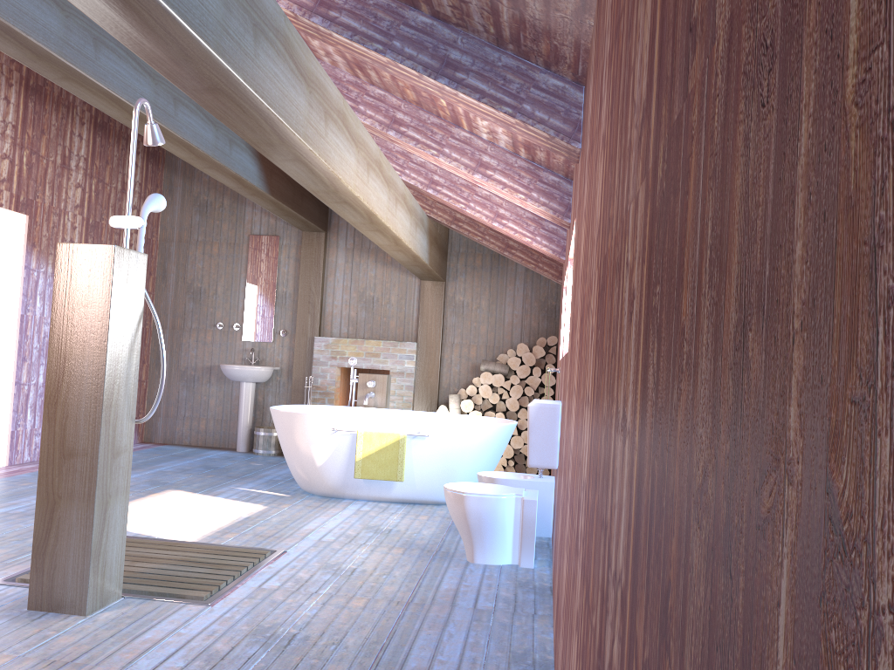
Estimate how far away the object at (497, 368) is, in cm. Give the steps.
Endpoints: (480, 364), (511, 371)
Physical size ≈ 32.8 cm
Apparent size = √((511 − 480)² + (371 − 364)²) = 32 px
Focal length ≈ 770 px
Distance from the camera = focal length × physical size / apparent size = 770 × 32.8 / 32 = 789.2 cm
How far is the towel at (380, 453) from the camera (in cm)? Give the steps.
Endpoints: (355, 455), (405, 455)
Physical size ≈ 36.5 cm
Apparent size = 405 − 355 = 50 px
Distance from the camera = focal length × physical size / apparent size = 770 × 36.5 / 50 = 562.1 cm
